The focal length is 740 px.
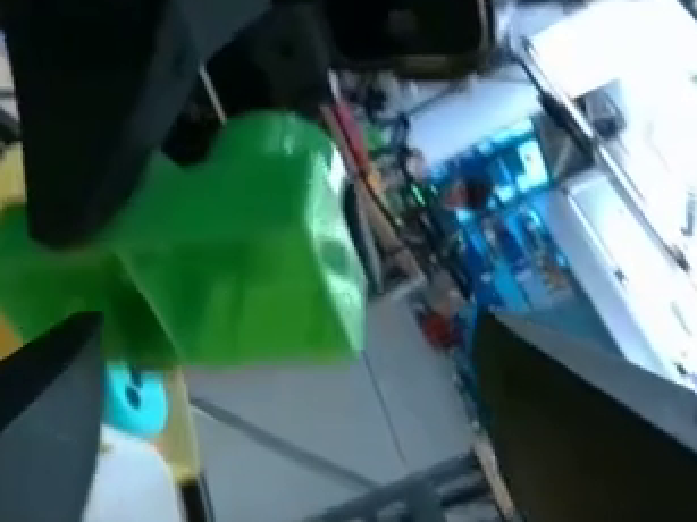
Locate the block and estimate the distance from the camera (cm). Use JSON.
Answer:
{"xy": [230, 264], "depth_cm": 11.3}

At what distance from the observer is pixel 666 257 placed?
14.860 feet

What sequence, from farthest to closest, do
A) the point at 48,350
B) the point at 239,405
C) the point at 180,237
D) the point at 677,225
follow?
1. the point at 677,225
2. the point at 239,405
3. the point at 180,237
4. the point at 48,350

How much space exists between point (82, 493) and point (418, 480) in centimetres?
320.4

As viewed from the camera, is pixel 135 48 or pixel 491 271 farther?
pixel 491 271

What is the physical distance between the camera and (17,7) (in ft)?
0.47

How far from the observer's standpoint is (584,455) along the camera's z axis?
8.5 centimetres

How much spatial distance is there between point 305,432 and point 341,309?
3713mm

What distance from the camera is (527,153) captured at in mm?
4661

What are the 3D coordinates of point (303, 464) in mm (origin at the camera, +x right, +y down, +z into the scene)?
(-224, 955, 3541)

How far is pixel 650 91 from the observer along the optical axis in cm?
447.9

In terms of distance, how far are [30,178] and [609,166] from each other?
15.724 ft

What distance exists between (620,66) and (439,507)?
9.273 feet

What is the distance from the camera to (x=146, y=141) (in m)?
0.13

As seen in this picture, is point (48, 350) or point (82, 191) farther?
point (82, 191)

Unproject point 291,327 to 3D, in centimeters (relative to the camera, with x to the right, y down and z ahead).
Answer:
(-0.9, 1.1, 11.8)

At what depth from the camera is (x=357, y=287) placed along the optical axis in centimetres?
12.7

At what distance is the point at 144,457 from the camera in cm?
49.2
